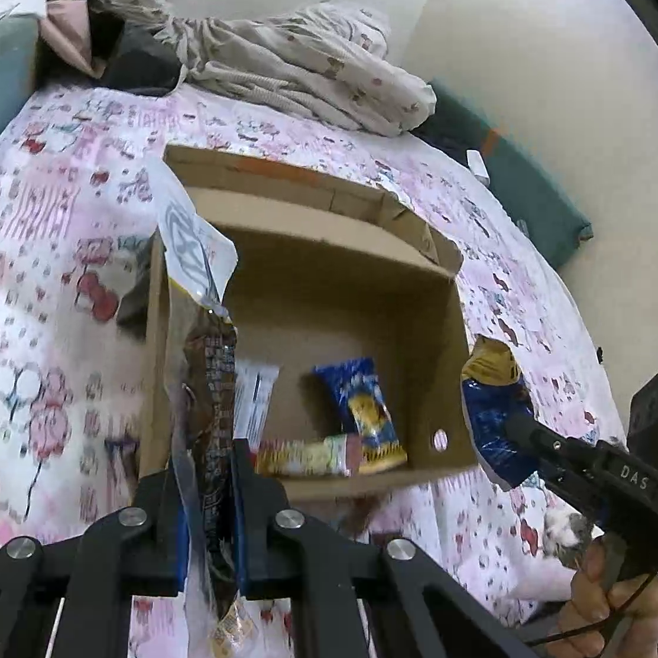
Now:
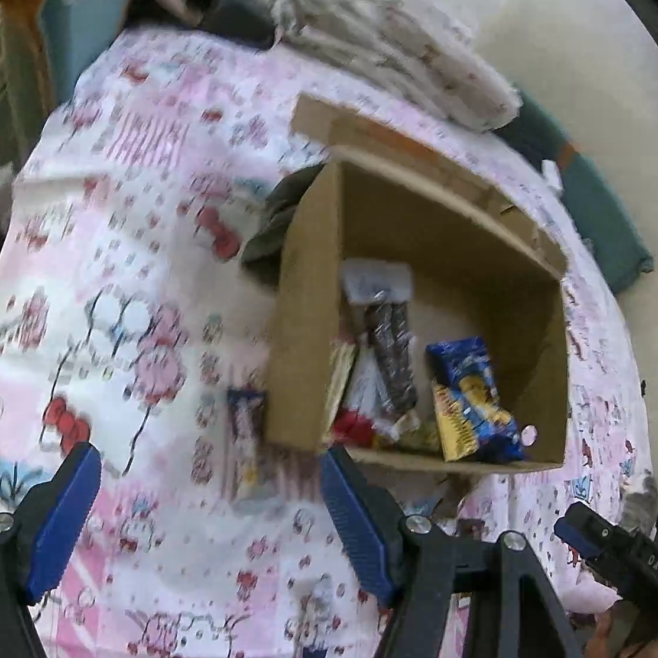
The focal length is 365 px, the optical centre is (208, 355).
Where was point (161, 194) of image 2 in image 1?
[47, 266]
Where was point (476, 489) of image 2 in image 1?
[387, 502]
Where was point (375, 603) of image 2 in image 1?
[282, 622]
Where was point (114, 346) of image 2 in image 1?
[11, 412]
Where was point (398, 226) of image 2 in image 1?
[252, 264]
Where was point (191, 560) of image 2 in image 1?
hidden
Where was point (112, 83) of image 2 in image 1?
[13, 156]
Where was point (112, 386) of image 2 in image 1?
[11, 447]
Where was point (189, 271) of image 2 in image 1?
[71, 337]
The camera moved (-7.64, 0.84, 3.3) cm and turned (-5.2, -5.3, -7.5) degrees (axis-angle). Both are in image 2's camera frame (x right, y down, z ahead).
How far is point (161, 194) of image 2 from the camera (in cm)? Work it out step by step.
Match in image 1: (47, 266)
Lens distortion: too large to triangulate
Estimated depth ≈ 31.8 cm
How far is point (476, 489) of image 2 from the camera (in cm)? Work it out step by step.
Match in image 1: (387, 502)
Lens distortion: too large to triangulate
Estimated depth ≈ 27.3 cm
